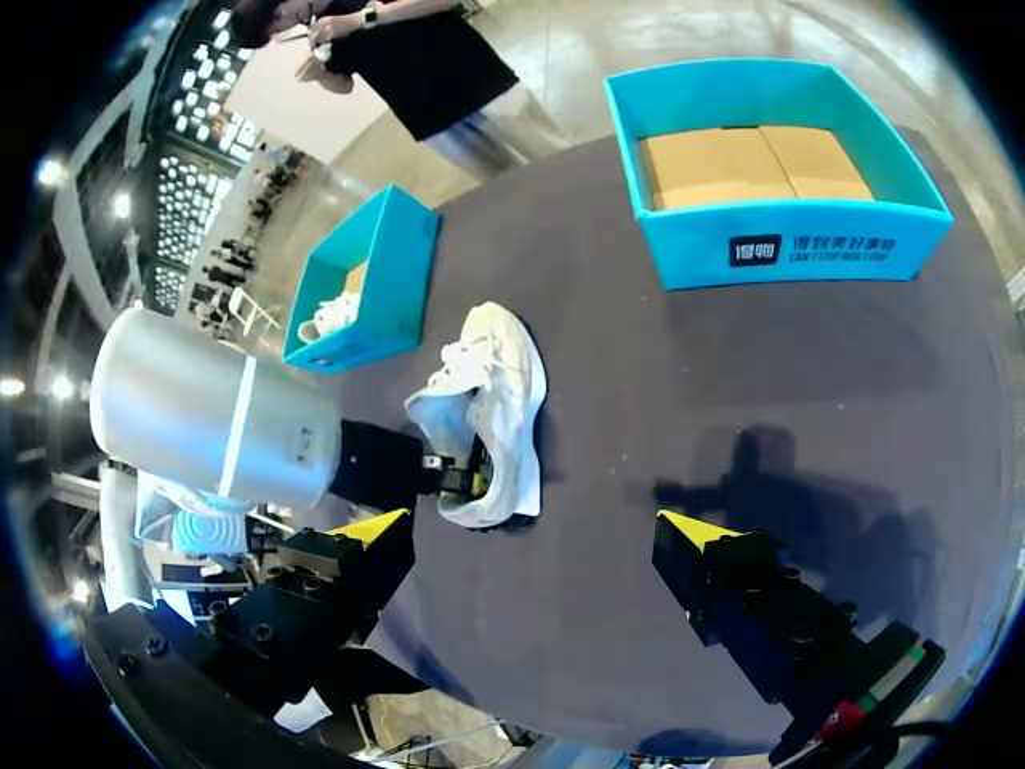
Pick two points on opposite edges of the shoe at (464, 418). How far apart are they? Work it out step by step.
True span ~ 14.8 cm
Endpoints: (419, 426), (541, 406)
Span in the image = sqrt((541 - 419)**2 + (426 - 406)**2) = 124 px
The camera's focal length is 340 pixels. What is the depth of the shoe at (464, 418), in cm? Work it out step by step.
Distance = focal length * true span / span in the image = 340 * 14.8 / 124 = 40.6 cm
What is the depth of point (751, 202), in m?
0.203
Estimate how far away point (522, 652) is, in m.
0.371
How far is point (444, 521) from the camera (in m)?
0.474
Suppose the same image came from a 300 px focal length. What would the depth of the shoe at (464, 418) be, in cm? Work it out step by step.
Distance = focal length * true span / span in the image = 300 * 14.8 / 124 = 35.8 cm
